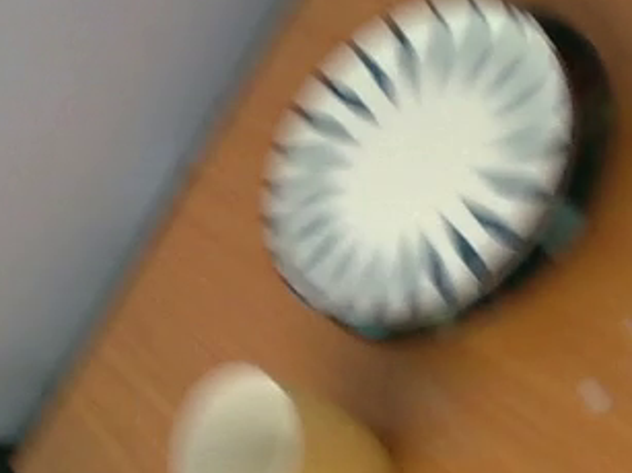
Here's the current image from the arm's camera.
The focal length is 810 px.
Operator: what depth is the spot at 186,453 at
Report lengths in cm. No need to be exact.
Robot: 43 cm
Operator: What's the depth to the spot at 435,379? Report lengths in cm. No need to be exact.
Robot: 47 cm
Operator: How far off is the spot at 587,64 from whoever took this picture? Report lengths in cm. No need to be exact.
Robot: 43 cm
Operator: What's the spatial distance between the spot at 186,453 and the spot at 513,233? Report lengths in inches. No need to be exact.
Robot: 8 in
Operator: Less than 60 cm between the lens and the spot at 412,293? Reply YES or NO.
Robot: YES
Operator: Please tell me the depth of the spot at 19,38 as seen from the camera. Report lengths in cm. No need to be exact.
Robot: 67 cm
